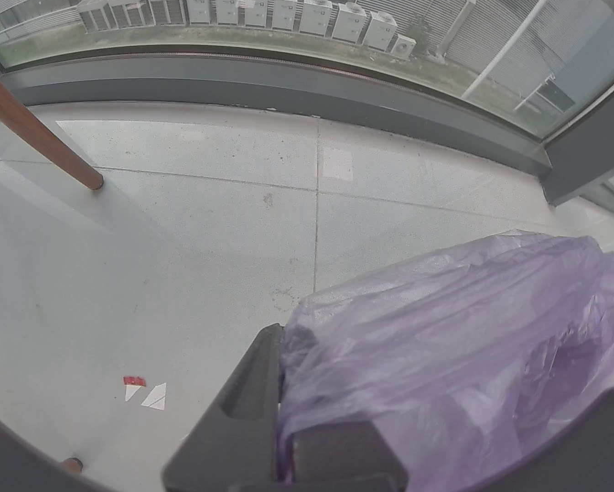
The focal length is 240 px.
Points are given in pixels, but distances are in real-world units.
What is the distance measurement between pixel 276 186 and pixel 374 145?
18.9cm

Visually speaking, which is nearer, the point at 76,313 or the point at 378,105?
the point at 76,313

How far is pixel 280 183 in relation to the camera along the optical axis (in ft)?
1.073

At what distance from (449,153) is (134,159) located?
0.564 metres

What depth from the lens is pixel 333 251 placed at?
12.72 inches

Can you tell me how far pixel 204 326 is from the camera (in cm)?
26.7

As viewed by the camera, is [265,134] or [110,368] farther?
[265,134]

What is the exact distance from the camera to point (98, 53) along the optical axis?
0.788 ft

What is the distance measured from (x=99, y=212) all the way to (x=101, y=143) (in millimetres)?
125

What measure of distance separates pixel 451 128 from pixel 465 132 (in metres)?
0.036

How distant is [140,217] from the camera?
272 millimetres

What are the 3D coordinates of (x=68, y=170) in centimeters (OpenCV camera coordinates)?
(-29.3, -8.2, 19.6)

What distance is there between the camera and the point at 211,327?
26.9 cm

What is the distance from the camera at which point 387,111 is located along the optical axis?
0.350 metres

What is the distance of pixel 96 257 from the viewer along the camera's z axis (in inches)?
9.72

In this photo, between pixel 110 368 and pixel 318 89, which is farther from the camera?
pixel 318 89

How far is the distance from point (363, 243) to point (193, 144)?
28.8 centimetres

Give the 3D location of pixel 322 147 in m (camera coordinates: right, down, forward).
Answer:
(0.027, -0.154, 0.355)

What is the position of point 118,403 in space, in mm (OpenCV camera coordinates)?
(-224, 210, 219)

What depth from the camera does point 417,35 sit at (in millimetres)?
270

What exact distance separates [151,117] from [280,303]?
35.2 centimetres
